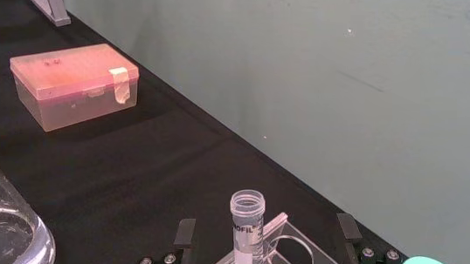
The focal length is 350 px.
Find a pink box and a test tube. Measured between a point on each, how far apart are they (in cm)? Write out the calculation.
Pink box: pixel (69, 87), depth: about 36.2 cm
Test tube: pixel (247, 202), depth: about 19.1 cm
Gap across the image: about 20.4 cm
Depth gap = 36.2 - 19.1 = 17.1 cm
Straight-line distance = sqrt(gap across the image^2 + depth gap^2) = sqrt(20.4^2 + 17.1^2) = 26.6 cm
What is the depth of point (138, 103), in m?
0.444
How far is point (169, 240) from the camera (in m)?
0.292
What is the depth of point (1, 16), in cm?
58.3
